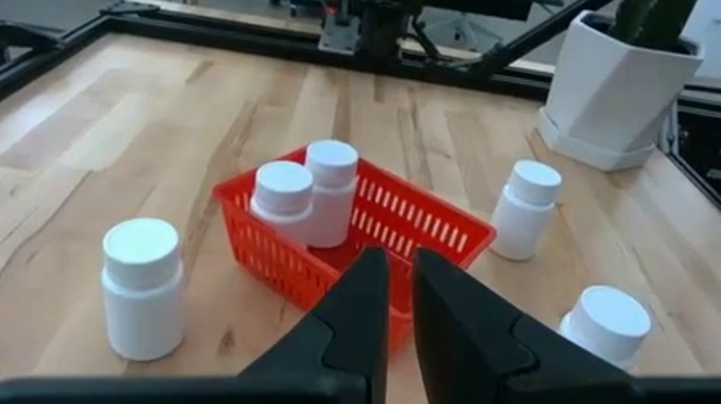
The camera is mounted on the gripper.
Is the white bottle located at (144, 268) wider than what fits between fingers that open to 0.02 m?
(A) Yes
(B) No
(A) Yes
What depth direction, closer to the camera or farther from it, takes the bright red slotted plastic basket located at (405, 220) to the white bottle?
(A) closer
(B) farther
(A) closer
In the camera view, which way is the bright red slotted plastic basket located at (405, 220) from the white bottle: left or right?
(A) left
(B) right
(B) right
